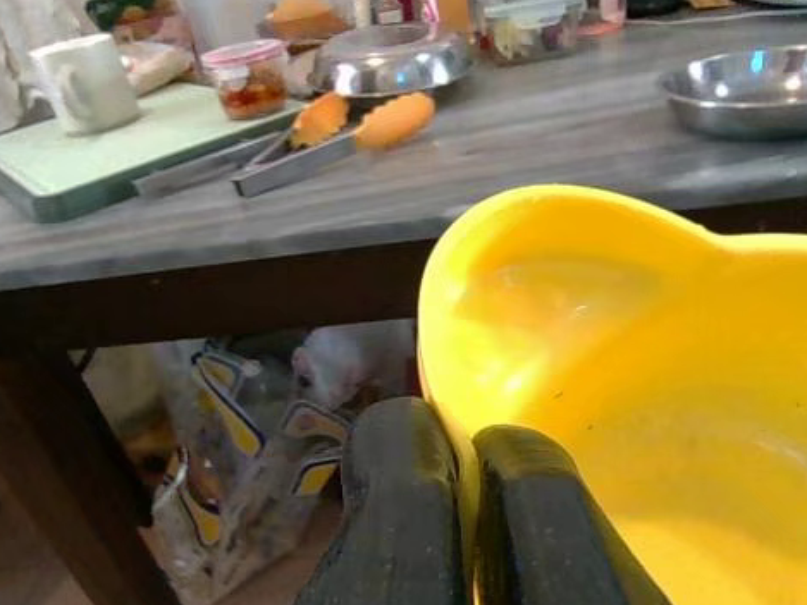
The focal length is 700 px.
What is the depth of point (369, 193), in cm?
51.2
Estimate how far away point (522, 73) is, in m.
0.748
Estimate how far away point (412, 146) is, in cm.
58.6
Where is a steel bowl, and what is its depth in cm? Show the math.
Position in the image: (386, 59)
Edges: (315, 67), (468, 52)
Size in pixels = sqrt((468 - 315)^2 + (67 - 52)^2) = 154 px
Actual size: about 15.3 cm
Depth = focal length * actual size / size in pixels = 700 * 15.3 / 154 = 69.5 cm
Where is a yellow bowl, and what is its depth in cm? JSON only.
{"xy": [749, 394], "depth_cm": 14.8}
